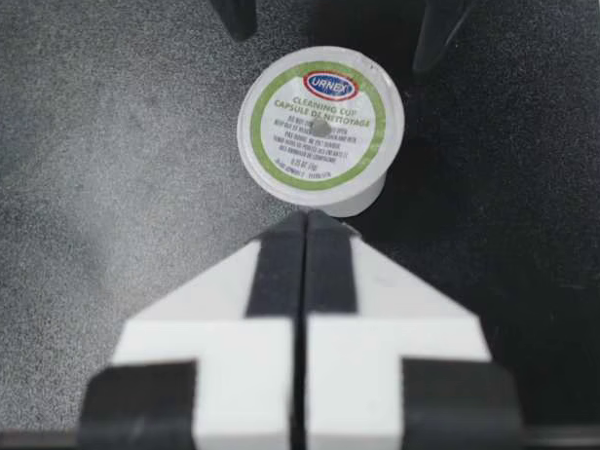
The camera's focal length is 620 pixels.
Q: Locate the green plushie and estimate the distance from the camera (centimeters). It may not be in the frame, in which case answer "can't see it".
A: can't see it
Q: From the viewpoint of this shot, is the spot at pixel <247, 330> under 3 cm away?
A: No
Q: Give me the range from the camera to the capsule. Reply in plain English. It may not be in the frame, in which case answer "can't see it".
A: The depth at the capsule is 17.5 cm.
